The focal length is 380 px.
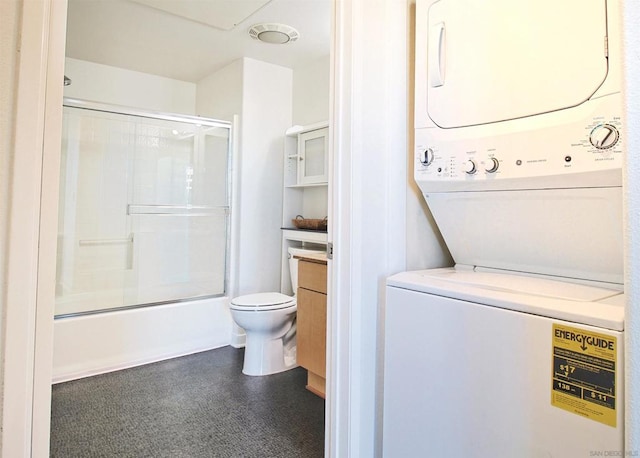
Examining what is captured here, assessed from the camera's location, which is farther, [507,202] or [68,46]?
[68,46]

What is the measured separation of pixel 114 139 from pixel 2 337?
2.63 meters

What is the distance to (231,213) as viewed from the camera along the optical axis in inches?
128

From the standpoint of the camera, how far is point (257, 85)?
326 centimetres

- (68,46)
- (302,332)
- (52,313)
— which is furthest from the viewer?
(68,46)

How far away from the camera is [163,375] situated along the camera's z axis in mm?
2488

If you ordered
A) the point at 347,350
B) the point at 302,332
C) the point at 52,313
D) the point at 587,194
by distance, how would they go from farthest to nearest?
the point at 302,332 → the point at 347,350 → the point at 587,194 → the point at 52,313

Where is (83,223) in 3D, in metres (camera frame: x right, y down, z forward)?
(-1.86, -0.04, 3.01)

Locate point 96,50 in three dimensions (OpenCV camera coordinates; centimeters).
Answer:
(-183, -146, 314)

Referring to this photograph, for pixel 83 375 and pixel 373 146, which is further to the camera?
pixel 83 375

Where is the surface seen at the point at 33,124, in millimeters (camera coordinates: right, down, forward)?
(-569, -208, 760)

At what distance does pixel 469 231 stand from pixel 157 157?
271cm

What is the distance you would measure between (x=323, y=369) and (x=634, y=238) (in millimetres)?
1840

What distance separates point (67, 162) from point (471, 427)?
323 centimetres

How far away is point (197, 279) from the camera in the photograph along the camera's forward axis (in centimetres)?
331

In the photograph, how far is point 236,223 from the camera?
323cm

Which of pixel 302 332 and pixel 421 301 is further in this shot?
pixel 302 332

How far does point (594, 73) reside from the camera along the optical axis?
0.90 meters

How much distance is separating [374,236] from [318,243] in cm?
164

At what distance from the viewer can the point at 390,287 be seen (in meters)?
1.23

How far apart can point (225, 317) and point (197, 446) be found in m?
1.47

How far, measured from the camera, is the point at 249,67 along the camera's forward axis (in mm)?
3207

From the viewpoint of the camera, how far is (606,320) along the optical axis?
2.56 ft
